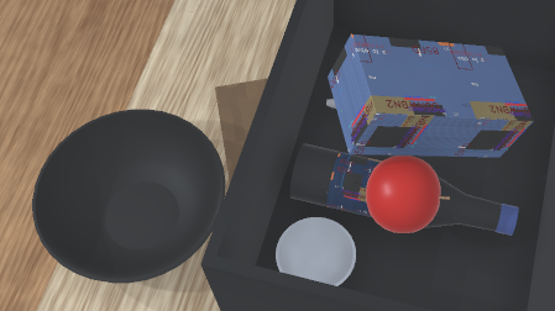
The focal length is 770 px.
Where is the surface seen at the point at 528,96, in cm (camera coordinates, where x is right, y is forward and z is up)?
(29.1, 88.3, 6.8)

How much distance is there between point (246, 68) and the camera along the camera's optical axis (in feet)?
3.05

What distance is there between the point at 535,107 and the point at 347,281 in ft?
1.00

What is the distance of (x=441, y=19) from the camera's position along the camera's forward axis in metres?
0.88

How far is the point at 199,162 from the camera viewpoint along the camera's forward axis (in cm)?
83.6

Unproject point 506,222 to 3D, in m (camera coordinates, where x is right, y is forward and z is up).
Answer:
(0.230, 0.765, -0.068)

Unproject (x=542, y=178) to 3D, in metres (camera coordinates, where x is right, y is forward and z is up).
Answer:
(0.290, 0.832, -0.025)

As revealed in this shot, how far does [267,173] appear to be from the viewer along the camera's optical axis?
2.493 feet

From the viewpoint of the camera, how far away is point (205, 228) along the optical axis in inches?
31.36

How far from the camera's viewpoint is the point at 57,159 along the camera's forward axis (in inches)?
32.32

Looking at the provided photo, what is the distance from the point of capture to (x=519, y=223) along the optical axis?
80.8cm

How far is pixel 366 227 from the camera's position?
818 mm

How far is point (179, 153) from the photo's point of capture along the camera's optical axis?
85.0cm

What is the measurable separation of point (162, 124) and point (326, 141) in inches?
7.22
